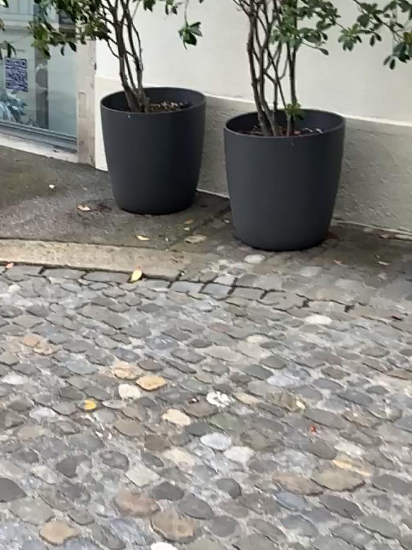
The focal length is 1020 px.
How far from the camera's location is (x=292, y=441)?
9.98 feet

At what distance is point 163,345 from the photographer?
145 inches

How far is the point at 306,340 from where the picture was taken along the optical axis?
148 inches

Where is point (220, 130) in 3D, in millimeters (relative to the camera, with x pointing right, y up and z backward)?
(68, 705, -5067)

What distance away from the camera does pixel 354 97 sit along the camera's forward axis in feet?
16.0

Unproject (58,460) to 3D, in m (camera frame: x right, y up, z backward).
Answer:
(-0.43, -0.54, -2.92)

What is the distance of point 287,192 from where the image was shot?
4.51m

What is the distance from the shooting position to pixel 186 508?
8.81 feet

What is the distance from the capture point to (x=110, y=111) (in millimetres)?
4961

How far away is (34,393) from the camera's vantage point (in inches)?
131

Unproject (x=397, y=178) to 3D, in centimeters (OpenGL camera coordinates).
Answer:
(87, 44, -478)

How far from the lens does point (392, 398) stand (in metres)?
3.32
